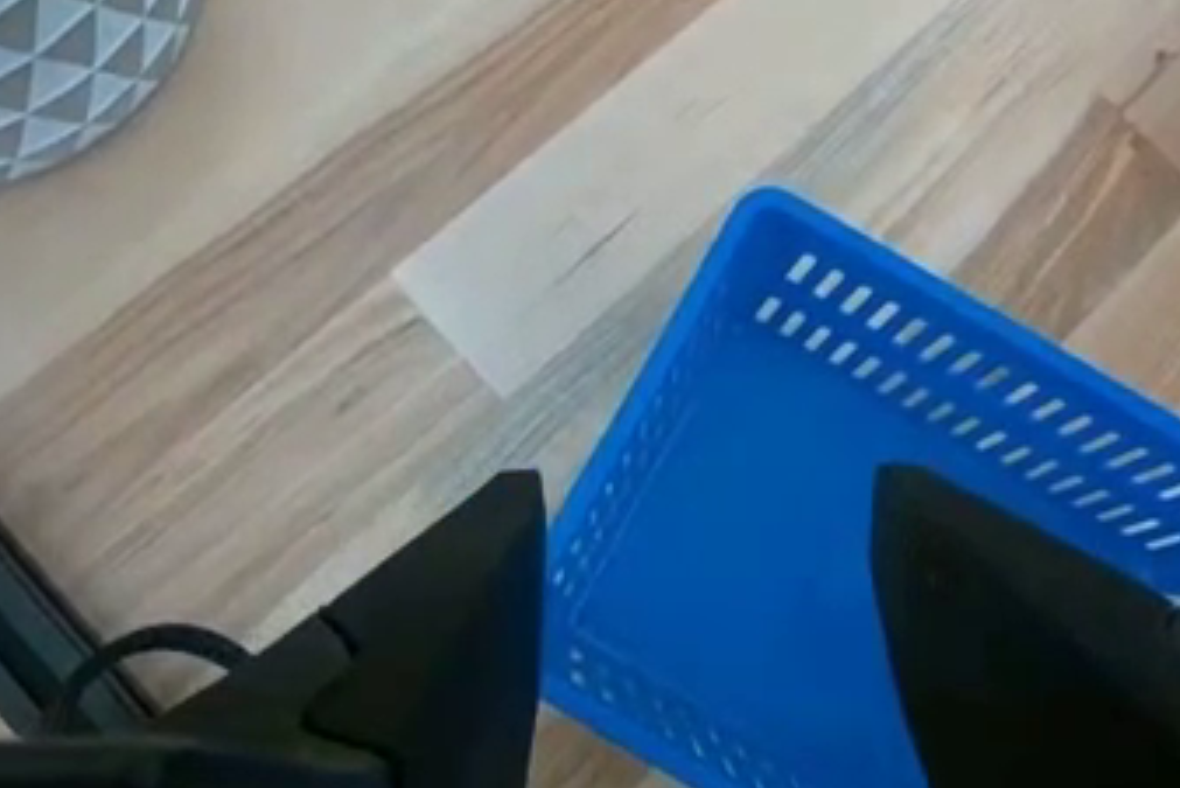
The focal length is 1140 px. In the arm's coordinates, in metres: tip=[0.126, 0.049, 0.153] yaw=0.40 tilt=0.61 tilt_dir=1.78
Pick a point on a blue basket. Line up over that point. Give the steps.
Blue basket: at (838, 369)
Where the gripper would land: (557, 577)
Offset right in the picture ≈ 0.070 m
Offset up in the picture ≈ 0.051 m
Picture right, in the arm's axes = (cos(yaw), sin(yaw)) = (cos(0.40), sin(0.40)) = (0.921, 0.389)
Picture up, in the arm's axes = (-sin(yaw), cos(yaw)) = (-0.389, 0.921)
Move = offset right * picture right + offset up * picture up = 0.070 * (0.921, 0.389) + 0.051 * (-0.389, 0.921) = (0.045, 0.074) m
Goal = tip + move = (0.126, 0.049) + (0.045, 0.074) = (0.171, 0.123) m
Distance to move = sqrt(0.045^2 + 0.074^2) = 0.087 m
Already lined up (within 0.02 m)? 0.087 >= 0.02, so no
